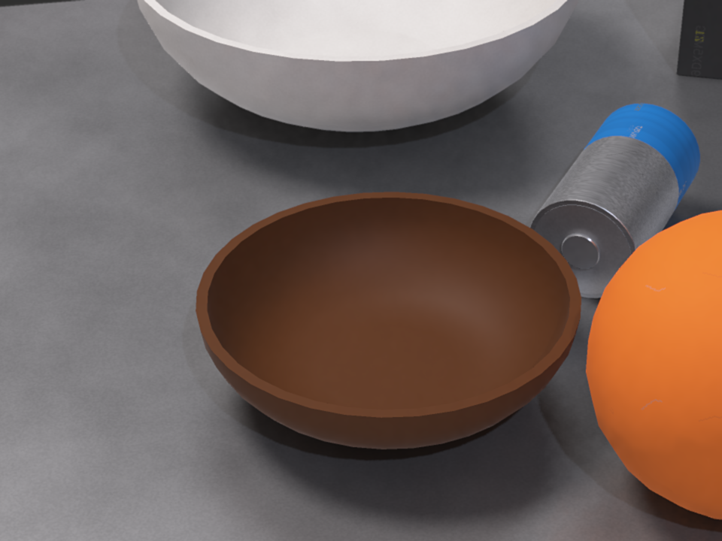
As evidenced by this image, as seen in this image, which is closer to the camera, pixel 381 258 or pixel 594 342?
pixel 594 342

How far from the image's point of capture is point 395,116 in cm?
56.5

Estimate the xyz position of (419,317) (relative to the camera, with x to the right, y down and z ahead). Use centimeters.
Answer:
(1.7, 1.3, 50.8)

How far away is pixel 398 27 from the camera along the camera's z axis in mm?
654

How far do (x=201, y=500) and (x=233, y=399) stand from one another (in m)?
0.041

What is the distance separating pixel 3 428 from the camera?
476mm

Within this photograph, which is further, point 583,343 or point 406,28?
point 406,28

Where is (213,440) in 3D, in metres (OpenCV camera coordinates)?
(-0.039, 0.045, 0.471)

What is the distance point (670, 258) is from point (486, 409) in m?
0.059

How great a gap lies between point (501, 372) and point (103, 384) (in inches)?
4.28

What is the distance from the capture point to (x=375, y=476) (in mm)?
459

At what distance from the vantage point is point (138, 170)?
1.911ft

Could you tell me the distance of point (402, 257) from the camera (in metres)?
0.517

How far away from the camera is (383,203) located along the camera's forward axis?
515 mm

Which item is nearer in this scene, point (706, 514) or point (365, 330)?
point (706, 514)

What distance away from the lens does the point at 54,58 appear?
25.45 inches

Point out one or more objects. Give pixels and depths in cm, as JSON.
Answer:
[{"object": "battery", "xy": [619, 192], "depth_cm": 50.9}]

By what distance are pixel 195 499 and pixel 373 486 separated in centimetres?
4.5
